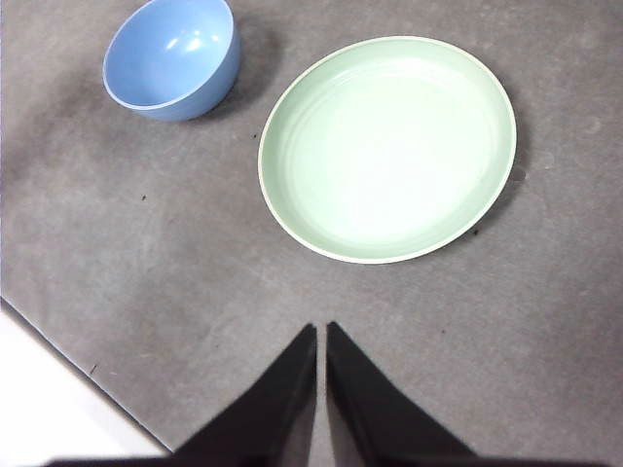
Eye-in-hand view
In screen terms, is the blue bowl at (171,60) up or down from the green plate at (387,143)?
Answer:
up
The blue bowl at (171,60) stays where it is. Does the green plate at (387,143) need to be moved left or right to reach it?
Answer:
left
Does the green plate at (387,143) span less than 8.1cm in width? (yes/no)
Answer:
no
